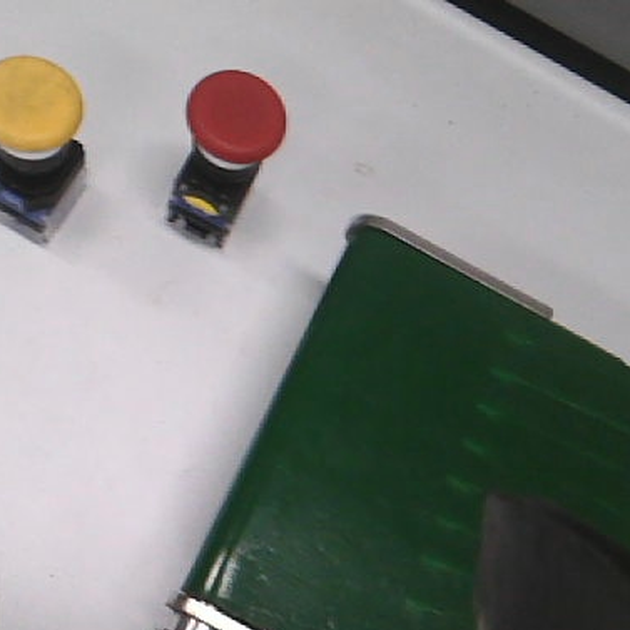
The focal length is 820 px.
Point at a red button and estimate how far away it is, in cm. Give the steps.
Pixel: (238, 121)
Edges: (187, 116), (284, 116)
Span in the image = 284 - 187 = 97 px
True span ≈ 3.7 cm
Distance = focal length · true span / span in the image = 820 · 3.7 / 97 = 31.3 cm
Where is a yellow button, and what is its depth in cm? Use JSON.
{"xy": [25, 99], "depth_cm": 29.2}
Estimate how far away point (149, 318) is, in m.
0.356
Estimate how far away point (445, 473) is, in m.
0.287
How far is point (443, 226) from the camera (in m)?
0.395
